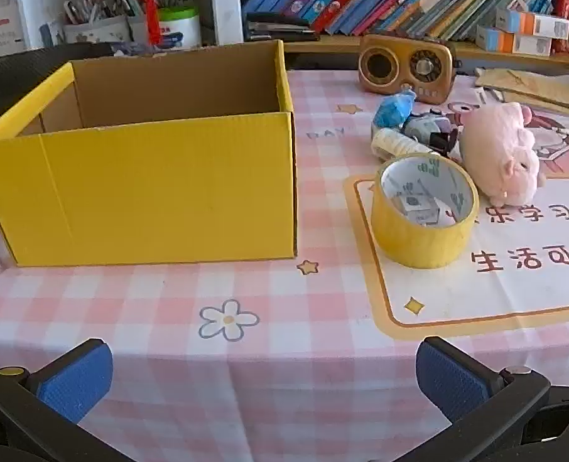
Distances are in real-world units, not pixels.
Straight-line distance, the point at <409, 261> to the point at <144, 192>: 20.0 cm.
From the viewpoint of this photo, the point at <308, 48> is 76.0 cm away.
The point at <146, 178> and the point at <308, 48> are 54.1 cm apart.
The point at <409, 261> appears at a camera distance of 34.3 cm.
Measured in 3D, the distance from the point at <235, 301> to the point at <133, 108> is 28.5 cm.
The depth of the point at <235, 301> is 32.2 cm.
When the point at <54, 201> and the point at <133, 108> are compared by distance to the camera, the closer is the point at <54, 201>.
